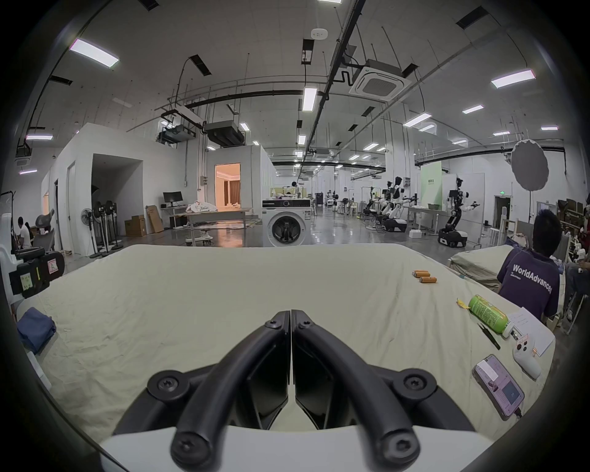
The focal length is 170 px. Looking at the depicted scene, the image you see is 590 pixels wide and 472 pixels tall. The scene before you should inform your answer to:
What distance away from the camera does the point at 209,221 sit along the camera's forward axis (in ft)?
6.634

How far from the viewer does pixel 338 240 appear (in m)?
3.700

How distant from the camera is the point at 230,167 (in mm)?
6758

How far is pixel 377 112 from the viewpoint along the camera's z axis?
6.273 m

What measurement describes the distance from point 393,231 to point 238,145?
651.0cm

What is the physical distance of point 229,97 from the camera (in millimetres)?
3493

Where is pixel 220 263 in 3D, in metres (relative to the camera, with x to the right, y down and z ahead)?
(-0.350, 0.126, 0.763)

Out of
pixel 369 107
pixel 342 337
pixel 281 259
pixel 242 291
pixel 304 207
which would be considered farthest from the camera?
pixel 369 107

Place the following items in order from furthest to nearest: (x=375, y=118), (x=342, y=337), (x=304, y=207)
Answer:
(x=375, y=118), (x=304, y=207), (x=342, y=337)

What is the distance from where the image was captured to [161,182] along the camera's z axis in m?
4.677

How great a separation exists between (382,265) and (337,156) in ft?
28.332

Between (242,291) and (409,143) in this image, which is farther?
(409,143)

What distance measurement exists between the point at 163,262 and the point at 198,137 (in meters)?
6.908

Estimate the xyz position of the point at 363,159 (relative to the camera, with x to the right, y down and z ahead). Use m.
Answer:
(3.451, -3.915, 7.893)

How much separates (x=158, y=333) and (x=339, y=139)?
32.925 ft

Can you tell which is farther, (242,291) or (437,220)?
(437,220)

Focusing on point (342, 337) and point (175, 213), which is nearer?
point (342, 337)

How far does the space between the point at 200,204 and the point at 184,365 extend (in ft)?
7.356

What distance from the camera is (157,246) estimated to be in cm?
99.2

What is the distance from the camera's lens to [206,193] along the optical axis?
664.2 centimetres

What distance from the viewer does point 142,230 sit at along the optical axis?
394.1cm

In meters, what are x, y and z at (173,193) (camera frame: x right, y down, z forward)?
(-4.251, -1.491, 5.028)

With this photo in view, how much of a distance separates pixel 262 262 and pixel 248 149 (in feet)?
22.530
